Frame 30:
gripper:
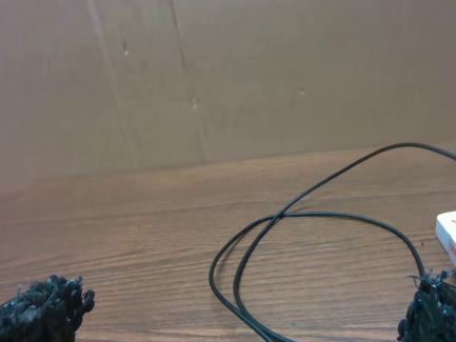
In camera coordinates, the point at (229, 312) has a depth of three hundred twenty-six millimetres.
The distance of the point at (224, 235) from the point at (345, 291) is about one hundred seventy-one millimetres.
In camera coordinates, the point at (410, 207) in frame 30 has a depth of four hundred seventeen millimetres.
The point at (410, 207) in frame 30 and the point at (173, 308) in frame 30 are three hundred seven millimetres apart.
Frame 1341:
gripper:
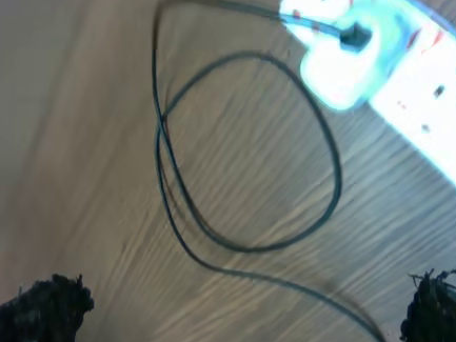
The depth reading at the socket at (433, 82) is two hundred fourteen millimetres.
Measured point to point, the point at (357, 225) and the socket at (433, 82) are one hundred twenty-seven millimetres apart.
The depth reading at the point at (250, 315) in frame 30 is three hundred sixteen millimetres.
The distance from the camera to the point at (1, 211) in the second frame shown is six hundred ninety-two millimetres.
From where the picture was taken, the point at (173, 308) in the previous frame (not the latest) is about three hundred forty-five millimetres away.
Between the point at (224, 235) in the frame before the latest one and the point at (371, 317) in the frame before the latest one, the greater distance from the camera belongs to the point at (224, 235) in the frame before the latest one.
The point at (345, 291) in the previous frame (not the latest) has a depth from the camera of three hundred twenty millimetres.
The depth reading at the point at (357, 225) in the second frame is two hundred eighty-three millimetres.
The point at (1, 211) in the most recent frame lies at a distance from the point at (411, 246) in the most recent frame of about seven hundred twenty-eight millimetres.
